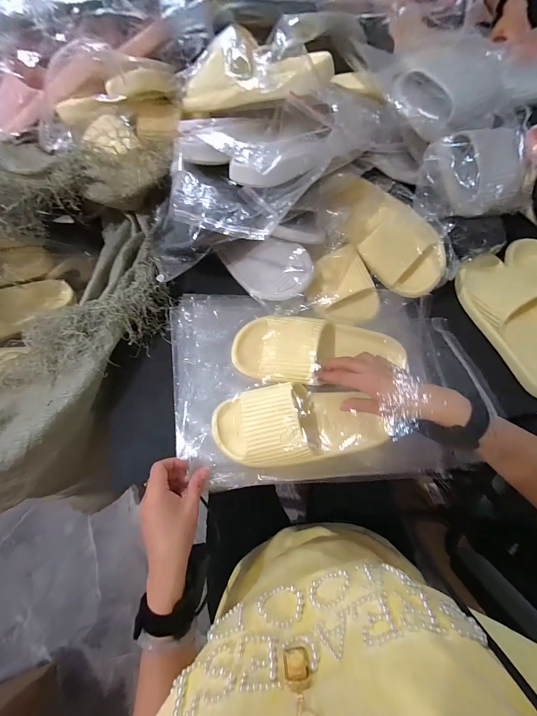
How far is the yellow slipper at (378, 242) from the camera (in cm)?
45.0
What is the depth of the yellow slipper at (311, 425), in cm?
39.3
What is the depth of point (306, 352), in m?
0.41
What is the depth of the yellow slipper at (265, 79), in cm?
39.0
